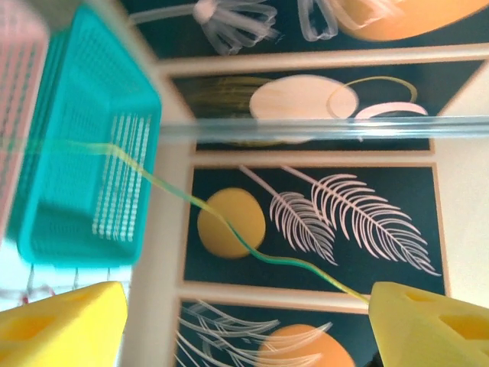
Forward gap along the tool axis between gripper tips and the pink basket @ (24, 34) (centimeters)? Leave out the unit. 34.0
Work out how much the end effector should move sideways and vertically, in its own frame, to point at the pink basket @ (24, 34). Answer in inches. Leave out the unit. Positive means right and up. (-10.7, 2.9)
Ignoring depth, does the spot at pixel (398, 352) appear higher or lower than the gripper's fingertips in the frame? lower
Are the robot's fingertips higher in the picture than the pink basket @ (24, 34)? no
